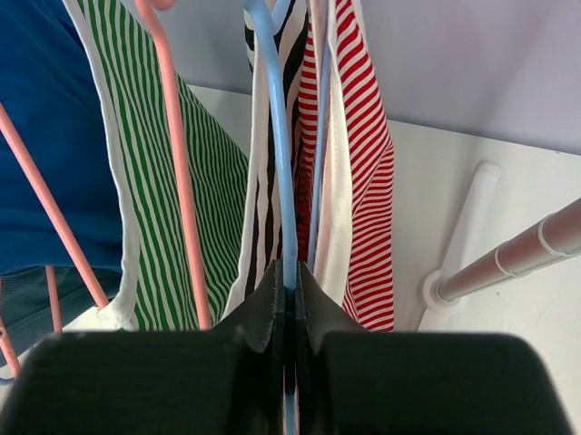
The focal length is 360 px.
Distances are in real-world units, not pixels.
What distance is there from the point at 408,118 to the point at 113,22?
41.3 centimetres

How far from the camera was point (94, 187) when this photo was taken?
27.5cm

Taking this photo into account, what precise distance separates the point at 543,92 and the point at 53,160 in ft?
1.594

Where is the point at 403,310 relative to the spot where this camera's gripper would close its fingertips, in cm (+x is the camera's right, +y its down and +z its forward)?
(14.4, 9.6, 31.2)

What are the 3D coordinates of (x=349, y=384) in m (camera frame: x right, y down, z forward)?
(0.005, 0.014, 0.031)

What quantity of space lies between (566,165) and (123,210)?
21.56 inches

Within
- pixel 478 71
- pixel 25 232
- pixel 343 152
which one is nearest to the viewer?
pixel 343 152

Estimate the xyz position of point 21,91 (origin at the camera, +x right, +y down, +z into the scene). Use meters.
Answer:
(-0.180, -0.086, 0.232)

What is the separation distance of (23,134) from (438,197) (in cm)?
46.2

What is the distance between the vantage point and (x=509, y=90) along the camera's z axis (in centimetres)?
40.9

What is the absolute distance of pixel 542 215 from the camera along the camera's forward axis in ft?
1.521

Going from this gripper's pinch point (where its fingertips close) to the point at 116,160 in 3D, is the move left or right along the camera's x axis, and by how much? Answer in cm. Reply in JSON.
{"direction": "left", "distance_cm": 9.5}

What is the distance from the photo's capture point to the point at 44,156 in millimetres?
233

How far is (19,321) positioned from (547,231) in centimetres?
28.7

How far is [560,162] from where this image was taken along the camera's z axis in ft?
1.568

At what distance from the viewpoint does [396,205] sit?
0.500 m

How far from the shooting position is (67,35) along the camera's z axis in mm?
310

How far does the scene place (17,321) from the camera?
8.06 inches

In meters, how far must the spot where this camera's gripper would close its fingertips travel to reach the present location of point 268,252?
0.042

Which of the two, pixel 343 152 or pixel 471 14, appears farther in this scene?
pixel 471 14

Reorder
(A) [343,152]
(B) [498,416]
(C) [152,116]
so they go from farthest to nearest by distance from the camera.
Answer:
(C) [152,116]
(A) [343,152]
(B) [498,416]

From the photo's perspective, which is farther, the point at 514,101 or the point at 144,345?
the point at 514,101

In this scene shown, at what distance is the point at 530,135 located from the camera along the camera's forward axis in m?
0.476

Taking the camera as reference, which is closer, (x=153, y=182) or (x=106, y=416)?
(x=106, y=416)

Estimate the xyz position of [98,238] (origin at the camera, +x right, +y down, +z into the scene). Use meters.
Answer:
(-0.149, 0.013, 0.269)

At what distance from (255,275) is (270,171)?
0.178 feet

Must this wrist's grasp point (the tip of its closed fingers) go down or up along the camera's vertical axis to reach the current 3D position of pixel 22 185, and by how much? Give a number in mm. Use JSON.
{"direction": "up", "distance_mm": 41}
